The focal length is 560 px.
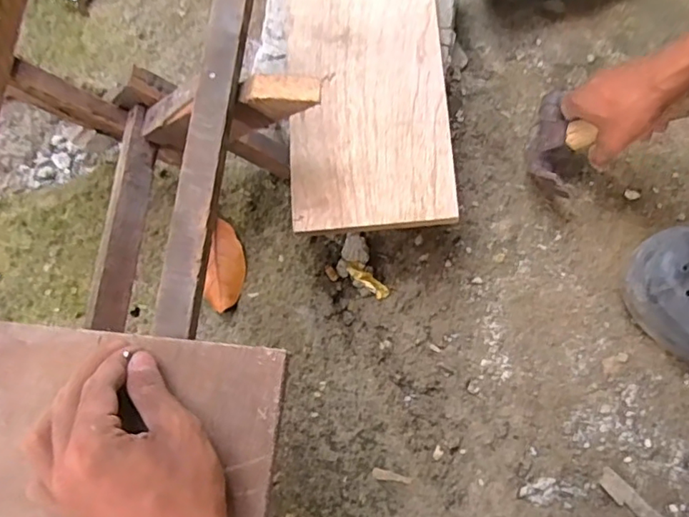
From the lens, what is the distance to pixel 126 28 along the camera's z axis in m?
0.711

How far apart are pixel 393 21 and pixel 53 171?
437mm

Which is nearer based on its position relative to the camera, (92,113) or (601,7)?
(92,113)

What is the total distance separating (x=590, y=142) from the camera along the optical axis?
0.536 m

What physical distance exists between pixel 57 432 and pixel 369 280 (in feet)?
1.101

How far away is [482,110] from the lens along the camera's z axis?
24.83 inches

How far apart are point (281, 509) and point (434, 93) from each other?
421mm

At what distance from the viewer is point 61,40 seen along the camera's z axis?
2.340ft

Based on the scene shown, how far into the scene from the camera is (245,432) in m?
0.356

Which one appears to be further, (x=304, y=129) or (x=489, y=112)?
(x=489, y=112)

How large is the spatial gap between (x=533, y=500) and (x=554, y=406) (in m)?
0.093

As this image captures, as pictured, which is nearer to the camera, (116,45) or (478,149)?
(478,149)

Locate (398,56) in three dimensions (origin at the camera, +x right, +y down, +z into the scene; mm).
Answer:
(55, -194, 554)

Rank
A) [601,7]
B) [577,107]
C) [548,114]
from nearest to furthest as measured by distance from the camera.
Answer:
[577,107] < [548,114] < [601,7]

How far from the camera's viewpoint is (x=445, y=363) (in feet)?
1.831

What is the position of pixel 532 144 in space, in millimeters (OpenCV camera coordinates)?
(200, -119, 582)

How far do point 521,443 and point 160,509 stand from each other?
14.32 inches

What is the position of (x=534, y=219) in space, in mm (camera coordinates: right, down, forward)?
(204, -40, 583)

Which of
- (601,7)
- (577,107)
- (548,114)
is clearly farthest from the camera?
(601,7)

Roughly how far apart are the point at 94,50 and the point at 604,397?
688mm

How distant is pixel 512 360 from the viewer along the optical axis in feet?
1.800

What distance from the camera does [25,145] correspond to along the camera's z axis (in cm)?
72.4

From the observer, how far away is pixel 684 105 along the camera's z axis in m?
0.460
